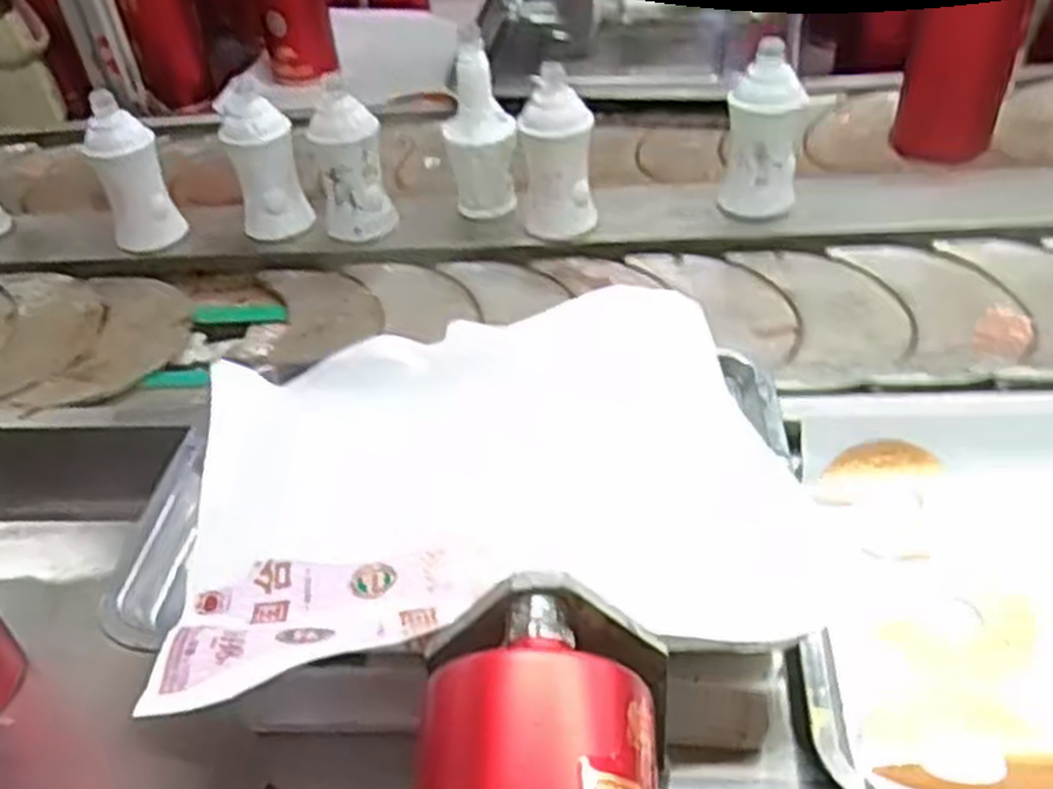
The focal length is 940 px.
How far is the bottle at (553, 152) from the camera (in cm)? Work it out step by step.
Endpoints: (554, 62), (560, 242)
Real span ≈ 14.0 cm
Span in the image = √((560 - 554)² + (242 - 62)²) = 180 px
Distance from the camera = focal length · real span / span in the image = 940 · 14.0 / 180 = 73.1 cm
